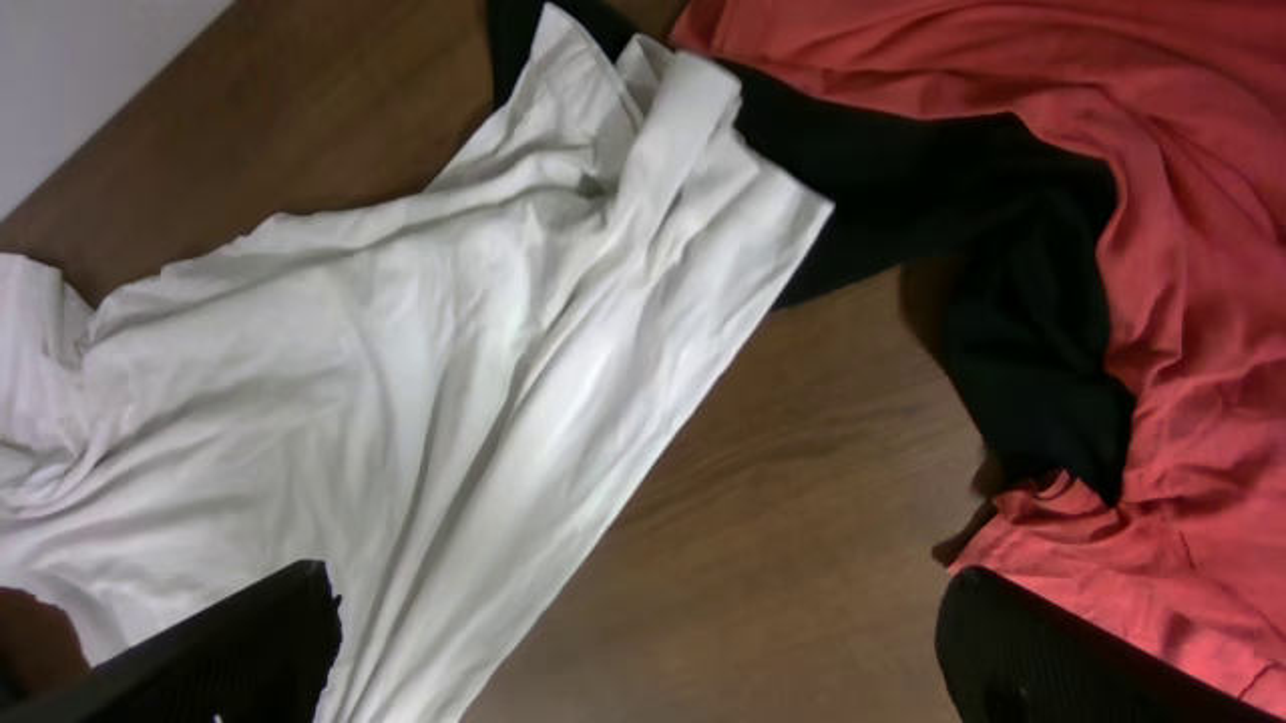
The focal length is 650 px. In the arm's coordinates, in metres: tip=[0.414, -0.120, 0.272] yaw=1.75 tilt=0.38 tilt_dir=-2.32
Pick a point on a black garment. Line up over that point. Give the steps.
Black garment: at (945, 187)
Where the gripper would land: (759, 361)
Offset right in the picture: about 0.086 m
Offset up in the picture: about 0.088 m
Picture right, in the arm's axes = (cos(yaw), sin(yaw)) = (cos(1.75), sin(1.75)) = (-0.178, 0.984)
Picture up, in the arm's axes = (-sin(yaw), cos(yaw)) = (-0.984, -0.178)
Move = offset right * picture right + offset up * picture up = 0.086 * (-0.178, 0.984) + 0.088 * (-0.984, -0.178) = (-0.102, 0.069) m
Goal = tip + move = (0.414, -0.120) + (-0.102, 0.069) = (0.312, -0.051) m
Length of the move = sqrt((-0.102)^2 + 0.069^2) = 0.123 m
Lined up before the move (within 0.02 m)? 0.123 >= 0.02, so no
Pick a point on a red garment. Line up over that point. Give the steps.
Red garment: at (1140, 81)
Where the gripper would land: (759, 361)
Offset right in the picture: about 0.160 m
Offset up in the picture: about 0.130 m
Picture right, in the arm's axes = (cos(yaw), sin(yaw)) = (cos(1.75), sin(1.75)) = (-0.178, 0.984)
Picture up, in the arm's axes = (-sin(yaw), cos(yaw)) = (-0.984, -0.178)
Move = offset right * picture right + offset up * picture up = 0.160 * (-0.178, 0.984) + 0.130 * (-0.984, -0.178) = (-0.156, 0.134) m
Goal = tip + move = (0.414, -0.120) + (-0.156, 0.134) = (0.258, 0.014) m
Length of the move = sqrt((-0.156)^2 + 0.134^2) = 0.206 m
Lined up before the move (within 0.02 m)? 0.206 >= 0.02, so no
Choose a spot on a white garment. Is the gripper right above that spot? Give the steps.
White garment: at (386, 392)
Where the gripper would land: (759, 361)
Offset right in the picture: about -0.237 m
Offset up in the picture: about -0.027 m
Picture right, in the arm's axes = (cos(yaw), sin(yaw)) = (cos(1.75), sin(1.75)) = (-0.178, 0.984)
Picture up, in the arm's axes = (-sin(yaw), cos(yaw)) = (-0.984, -0.178)
Move = offset right * picture right + offset up * picture up = -0.237 * (-0.178, 0.984) + (-0.027) * (-0.984, -0.178) = (0.069, -0.228) m
Goal = tip + move = (0.414, -0.120) + (0.069, -0.228) = (0.483, -0.348) m
Length of the move = sqrt(0.069^2 + (-0.228)^2) = 0.238 m
Lined up (within 0.02 m)? 0.238 >= 0.02, so no
